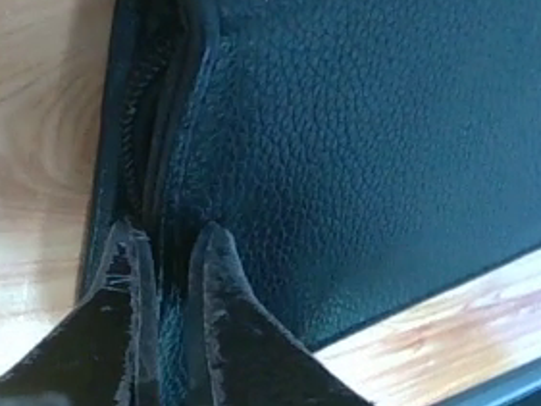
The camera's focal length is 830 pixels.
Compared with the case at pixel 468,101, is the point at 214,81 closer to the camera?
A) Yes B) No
A
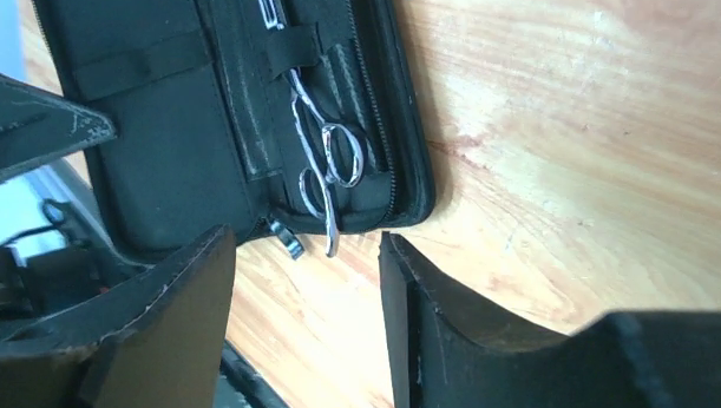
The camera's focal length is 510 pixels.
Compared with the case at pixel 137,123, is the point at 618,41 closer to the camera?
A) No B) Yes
B
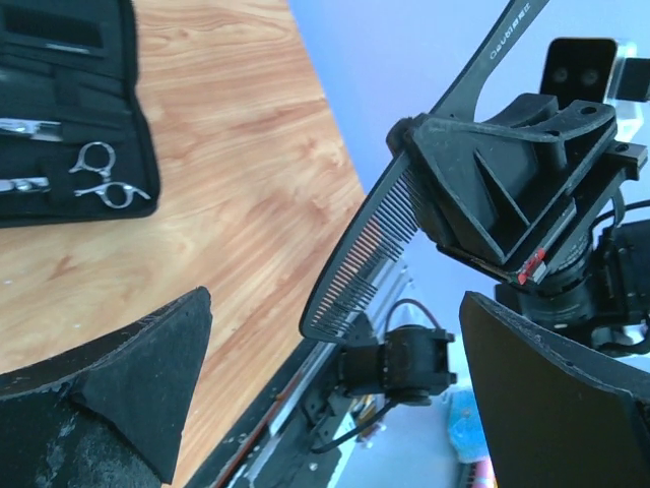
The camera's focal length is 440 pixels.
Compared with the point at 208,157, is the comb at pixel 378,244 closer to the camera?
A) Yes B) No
A
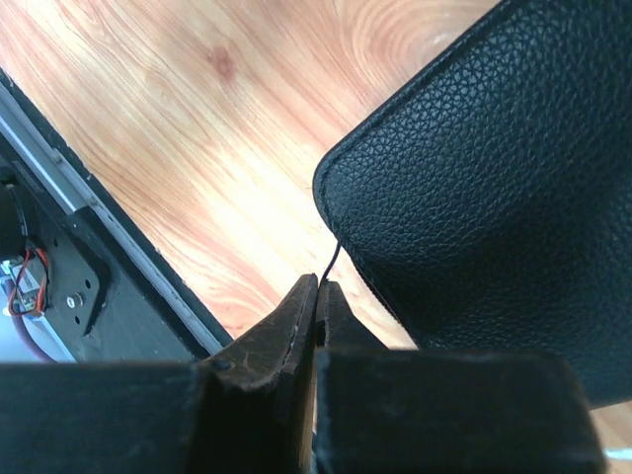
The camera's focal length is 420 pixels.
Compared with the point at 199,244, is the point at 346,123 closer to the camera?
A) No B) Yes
B
